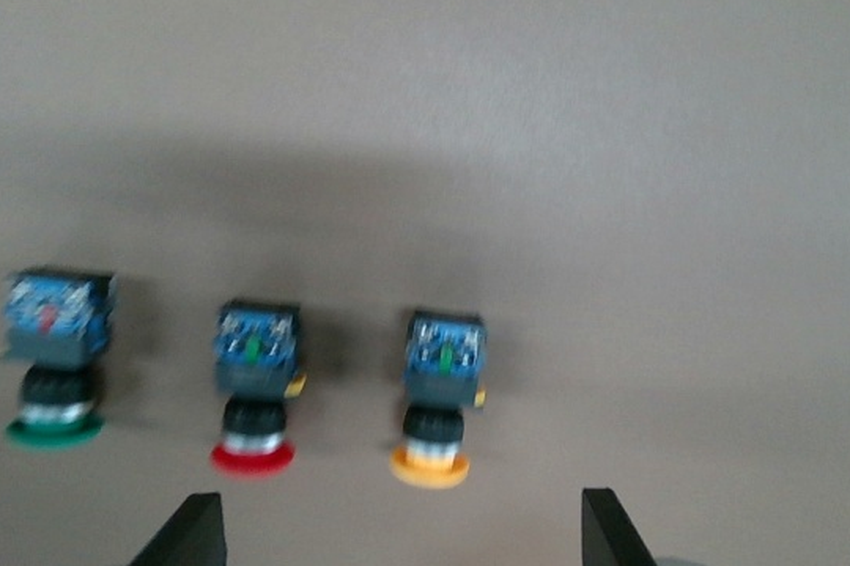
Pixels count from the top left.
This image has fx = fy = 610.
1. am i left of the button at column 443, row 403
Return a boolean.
True
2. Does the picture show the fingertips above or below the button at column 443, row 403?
Below.
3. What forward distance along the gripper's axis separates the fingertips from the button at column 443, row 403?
Approximately 117 millimetres.
